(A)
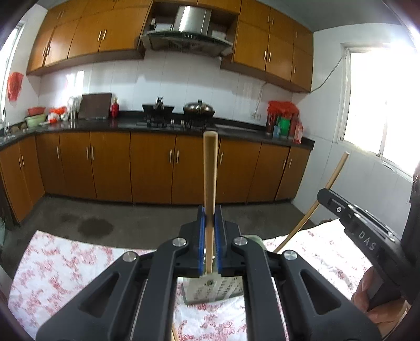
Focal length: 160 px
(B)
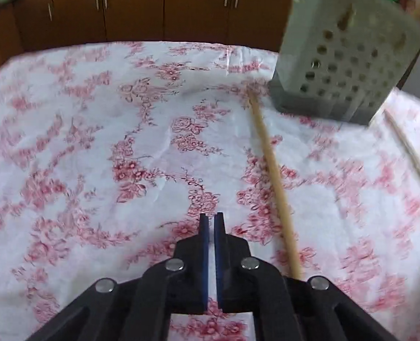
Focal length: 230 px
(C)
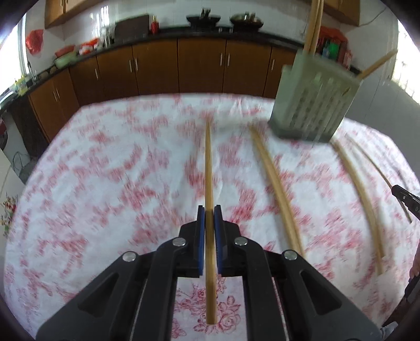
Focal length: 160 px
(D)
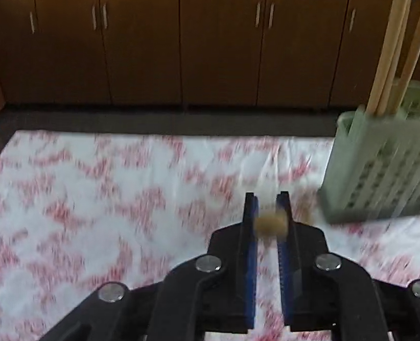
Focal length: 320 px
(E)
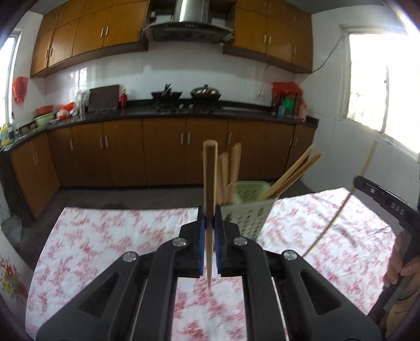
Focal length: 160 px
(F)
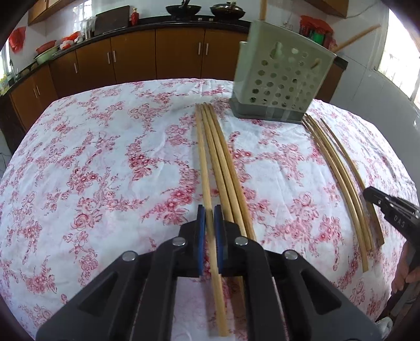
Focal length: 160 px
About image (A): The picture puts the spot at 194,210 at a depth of 1.6 m.
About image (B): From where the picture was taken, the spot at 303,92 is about 0.2 m away.
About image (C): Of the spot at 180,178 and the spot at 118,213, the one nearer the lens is the spot at 118,213.
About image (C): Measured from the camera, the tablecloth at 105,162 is 0.2 m away.
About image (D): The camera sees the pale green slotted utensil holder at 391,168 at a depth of 0.3 m.
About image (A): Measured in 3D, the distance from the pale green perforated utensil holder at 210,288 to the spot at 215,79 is 1.9 m.
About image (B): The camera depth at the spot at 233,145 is 0.2 m.
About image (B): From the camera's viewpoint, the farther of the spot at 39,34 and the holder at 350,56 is the spot at 39,34.
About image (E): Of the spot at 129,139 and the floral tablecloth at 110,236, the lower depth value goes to the floral tablecloth at 110,236.
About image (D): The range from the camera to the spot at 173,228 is 0.3 m.
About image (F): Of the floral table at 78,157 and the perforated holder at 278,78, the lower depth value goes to the floral table.
